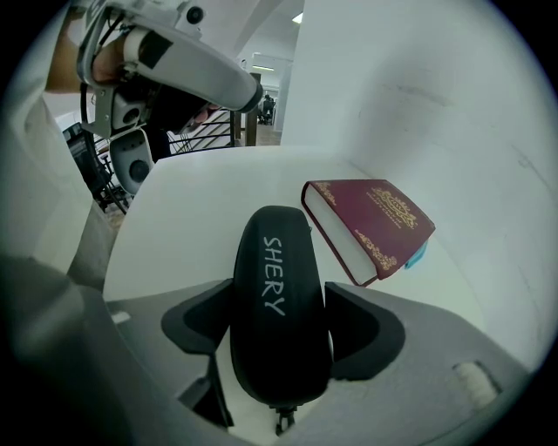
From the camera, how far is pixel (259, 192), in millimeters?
227mm
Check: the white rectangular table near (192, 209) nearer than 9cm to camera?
no
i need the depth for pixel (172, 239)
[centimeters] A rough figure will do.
14cm
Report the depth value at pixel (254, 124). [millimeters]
1548mm
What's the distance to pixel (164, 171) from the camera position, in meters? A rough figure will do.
0.25m
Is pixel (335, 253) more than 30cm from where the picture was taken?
no
